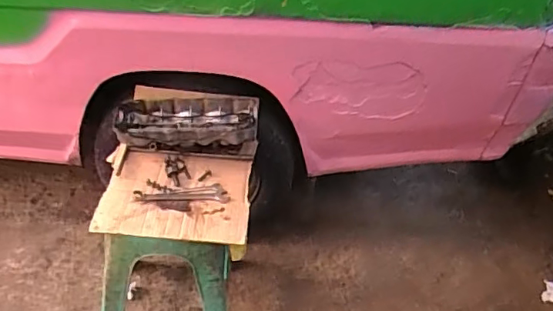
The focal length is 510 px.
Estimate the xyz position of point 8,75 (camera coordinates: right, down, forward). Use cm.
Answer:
(-61.6, -18.5, 117.5)

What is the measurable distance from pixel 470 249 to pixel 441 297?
0.762 ft

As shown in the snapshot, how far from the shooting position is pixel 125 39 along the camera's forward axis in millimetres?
1110

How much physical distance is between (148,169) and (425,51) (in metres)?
0.657

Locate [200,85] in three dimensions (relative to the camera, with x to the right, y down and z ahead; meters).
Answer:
(-0.179, -0.167, 1.206)

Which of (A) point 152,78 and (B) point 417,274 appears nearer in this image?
(A) point 152,78

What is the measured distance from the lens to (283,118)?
128.2 cm

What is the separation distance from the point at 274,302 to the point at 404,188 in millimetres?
655

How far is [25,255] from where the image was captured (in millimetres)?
1459

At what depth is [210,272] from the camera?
1.105 m

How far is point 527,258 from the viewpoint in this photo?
1.657 meters

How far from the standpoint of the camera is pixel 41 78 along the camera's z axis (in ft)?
3.844

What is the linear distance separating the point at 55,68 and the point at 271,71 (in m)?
0.487

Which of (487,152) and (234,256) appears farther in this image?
(487,152)

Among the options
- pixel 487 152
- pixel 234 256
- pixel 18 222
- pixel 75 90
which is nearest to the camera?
pixel 234 256

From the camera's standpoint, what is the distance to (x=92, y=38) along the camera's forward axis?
1107 millimetres

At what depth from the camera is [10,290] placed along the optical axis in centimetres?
137.6

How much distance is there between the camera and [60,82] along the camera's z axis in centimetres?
118.0

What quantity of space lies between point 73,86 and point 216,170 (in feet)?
1.272

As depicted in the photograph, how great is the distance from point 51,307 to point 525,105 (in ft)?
4.289

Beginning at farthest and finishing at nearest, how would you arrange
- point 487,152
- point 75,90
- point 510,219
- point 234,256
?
point 510,219, point 487,152, point 75,90, point 234,256

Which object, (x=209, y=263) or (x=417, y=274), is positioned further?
(x=417, y=274)

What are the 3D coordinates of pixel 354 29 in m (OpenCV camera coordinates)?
(0.165, -0.267, 1.081)
